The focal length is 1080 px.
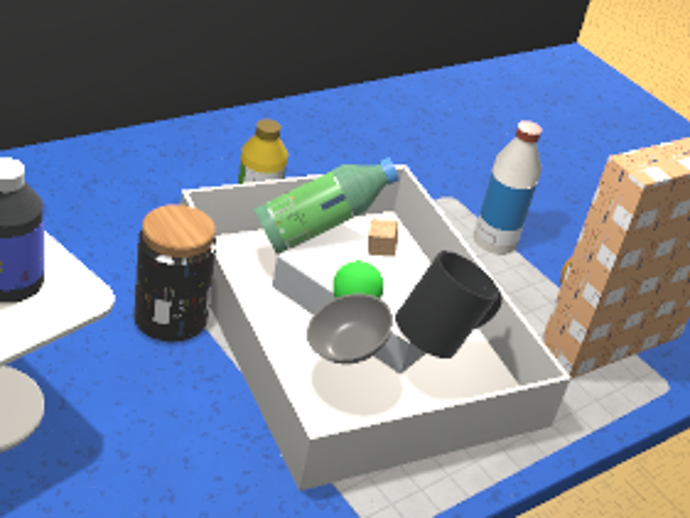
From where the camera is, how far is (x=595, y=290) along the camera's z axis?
45.88 inches

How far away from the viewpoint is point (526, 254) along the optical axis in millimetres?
1421

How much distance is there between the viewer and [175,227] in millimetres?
1128

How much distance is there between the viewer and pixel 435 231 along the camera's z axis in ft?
4.408

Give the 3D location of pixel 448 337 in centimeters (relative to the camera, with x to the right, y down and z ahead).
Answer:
(10.9, 8.2, 112.6)

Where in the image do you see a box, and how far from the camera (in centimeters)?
[649,246], 115.1 centimeters

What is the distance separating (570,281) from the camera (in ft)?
3.924

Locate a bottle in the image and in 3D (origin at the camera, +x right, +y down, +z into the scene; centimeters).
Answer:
[6, 234], at (-27.7, -2.0, 89.5)

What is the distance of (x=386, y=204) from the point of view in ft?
4.686

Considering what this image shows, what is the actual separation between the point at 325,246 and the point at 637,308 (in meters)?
0.368

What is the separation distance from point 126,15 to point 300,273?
1.436ft

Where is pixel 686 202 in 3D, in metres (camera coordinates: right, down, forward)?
(0.364, -0.060, 1.135)

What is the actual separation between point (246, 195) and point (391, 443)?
396 mm

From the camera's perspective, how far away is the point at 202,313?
118.0 cm

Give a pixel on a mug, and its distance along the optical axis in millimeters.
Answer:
[448, 305], 1109 millimeters

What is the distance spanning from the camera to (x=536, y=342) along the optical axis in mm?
1174
